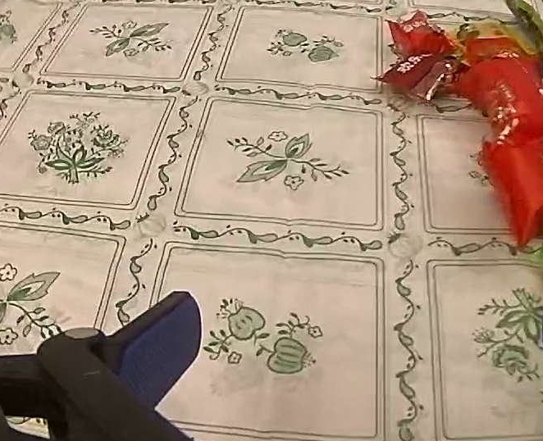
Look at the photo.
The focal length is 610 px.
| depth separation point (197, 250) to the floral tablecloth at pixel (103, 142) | 41 mm |
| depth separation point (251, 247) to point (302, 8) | 109 mm |
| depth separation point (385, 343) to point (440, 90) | 85 mm |
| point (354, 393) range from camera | 197 mm |
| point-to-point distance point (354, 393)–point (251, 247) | 71 mm |
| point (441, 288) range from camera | 222 mm |
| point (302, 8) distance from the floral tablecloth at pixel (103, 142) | 147 mm |
